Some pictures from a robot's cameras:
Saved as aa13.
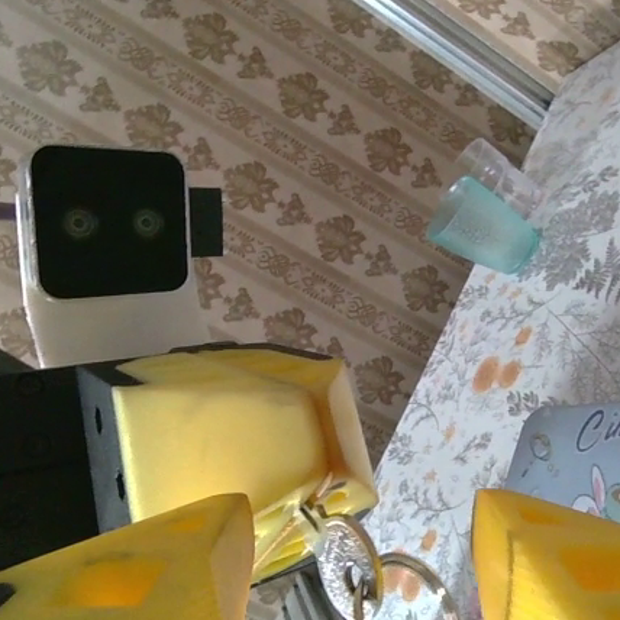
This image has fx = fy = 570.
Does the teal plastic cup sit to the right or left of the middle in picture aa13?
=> Right.
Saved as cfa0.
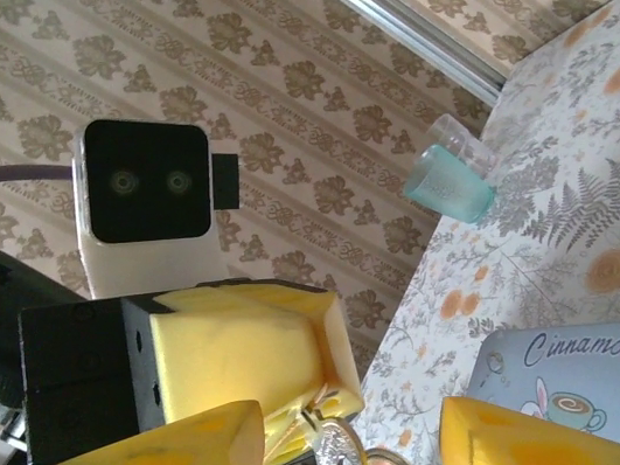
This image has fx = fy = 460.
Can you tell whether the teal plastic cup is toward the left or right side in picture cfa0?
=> Right.
